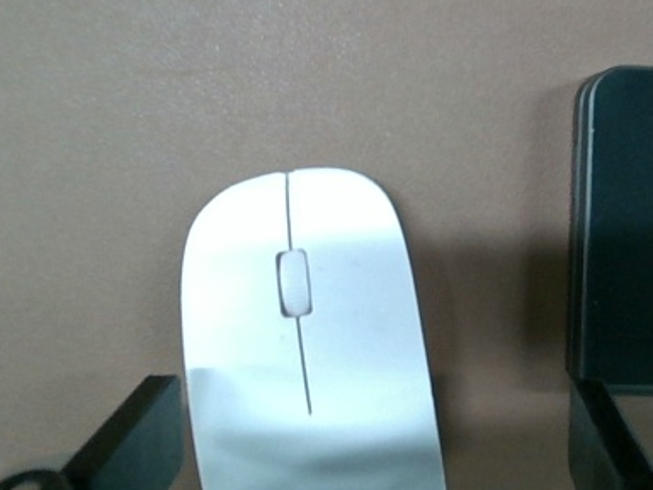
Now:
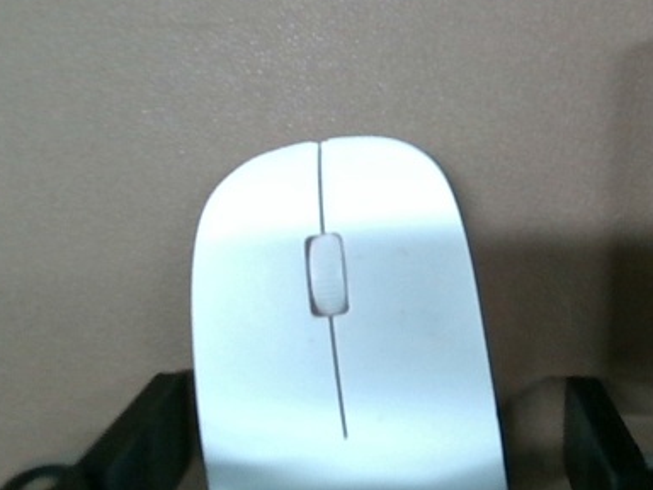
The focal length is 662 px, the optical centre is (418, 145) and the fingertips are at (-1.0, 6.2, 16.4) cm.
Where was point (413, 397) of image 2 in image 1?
[363, 379]
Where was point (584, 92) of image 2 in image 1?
[505, 129]
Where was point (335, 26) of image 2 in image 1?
[299, 73]
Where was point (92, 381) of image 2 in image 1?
[91, 376]
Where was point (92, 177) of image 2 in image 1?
[89, 201]
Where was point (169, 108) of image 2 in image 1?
[156, 142]
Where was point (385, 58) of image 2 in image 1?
[341, 101]
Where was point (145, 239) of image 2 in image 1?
[136, 253]
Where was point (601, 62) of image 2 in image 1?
[519, 104]
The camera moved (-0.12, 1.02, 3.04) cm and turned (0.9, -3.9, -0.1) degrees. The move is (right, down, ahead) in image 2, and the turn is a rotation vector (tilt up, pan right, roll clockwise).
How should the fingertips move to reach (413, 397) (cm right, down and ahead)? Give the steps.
In image 1: (363, 379)
Lens distortion: small
Corrected for the turn = (363, 379) rotated by (-0.9, 3.9, 0.1) degrees = (408, 390)
Disparity in y = 390 - 397 = -7 px, too small to triangulate
Depth ~ 12.5 cm
Right of the camera = (x - centre x) * depth / focal length = (413 - 418) * 12.5 / 662 = -0.1 cm
Down from the camera = (y - centre y) * depth / focal length = (397 - 145) * 12.5 / 662 = 4.8 cm
Offset = (right, down, depth) - fingertips = (-0.1, 4.8, 12.5) - (-1.0, 6.2, 16.4) = (0.9, -1.4, -3.9) cm
Would the fingertips close on that exact spot? maybe
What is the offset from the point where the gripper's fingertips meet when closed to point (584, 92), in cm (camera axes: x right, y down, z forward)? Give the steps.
In image 1: (505, 129)
Lens distortion: small
Corrected for the turn = (505, 129) rotated by (-0.9, 3.9, 0.1) degrees = (551, 139)
Disparity in y = 139 - 92 = 47 px
Pixels from centre = 139 - 145 = -6 px
Depth = (focal length * move down - pixels from centre * move ahead) / disparity = (662 * 1.02 - (-6) * 3.04) / 47 = (675.24 - (-18.24)) / 47 = 693.48 / 47 = 14.8 cm
Right of the camera = (x - centre x) * depth / focal length = (584 - 418) * 14.8 / 662 = 3.7 cm
Down from the camera = (y - centre y) * depth / focal length = (92 - 145) * 14.8 / 662 = -1.2 cm
Offset = (right, down, depth) - fingertips = (3.7, -1.2, 14.8) - (-1.0, 6.2, 16.4) = (4.7, -7.4, -1.6) cm
Would the fingertips close on that exact spot? no
